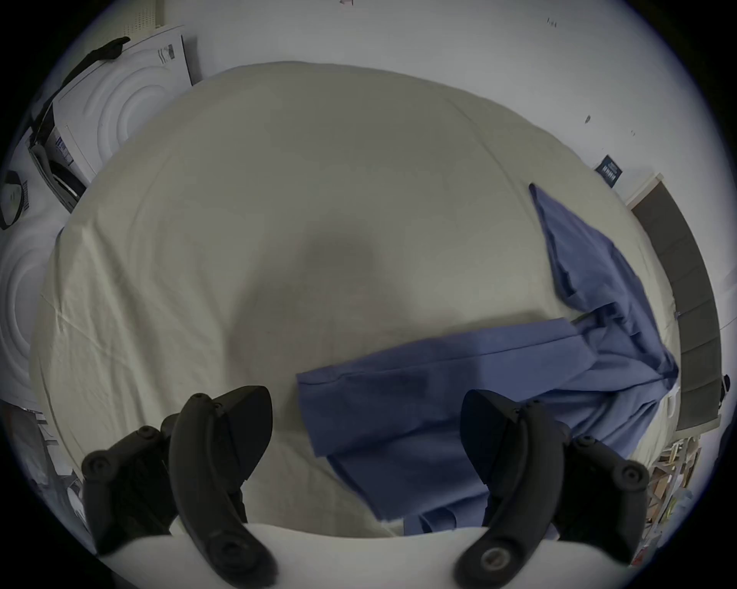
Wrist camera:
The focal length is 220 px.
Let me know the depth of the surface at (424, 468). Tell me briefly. Roughly 0.099 m.
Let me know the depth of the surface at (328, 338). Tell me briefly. Roughly 0.123 m.
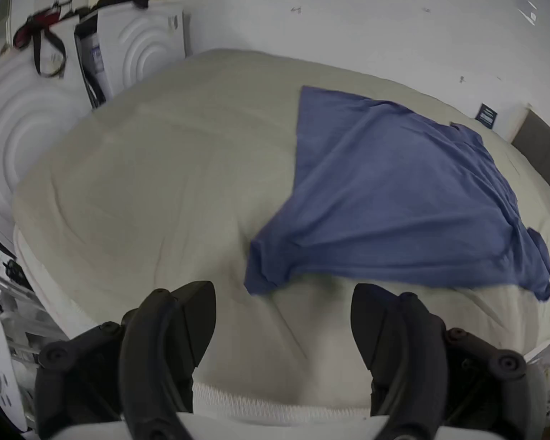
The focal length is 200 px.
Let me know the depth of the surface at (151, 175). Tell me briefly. Roughly 0.239 m.
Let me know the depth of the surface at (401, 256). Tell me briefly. Roughly 0.187 m.
